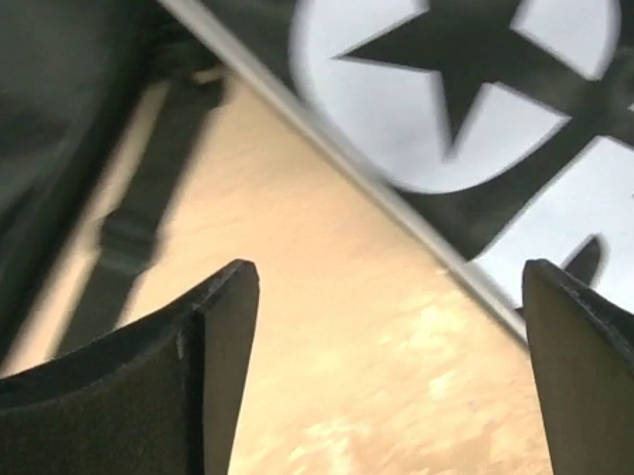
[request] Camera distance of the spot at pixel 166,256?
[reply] 250 millimetres
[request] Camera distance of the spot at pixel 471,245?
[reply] 216 millimetres
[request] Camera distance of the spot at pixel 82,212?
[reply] 240 millimetres
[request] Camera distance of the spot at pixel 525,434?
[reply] 270 millimetres
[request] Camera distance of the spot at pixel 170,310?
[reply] 114 millimetres
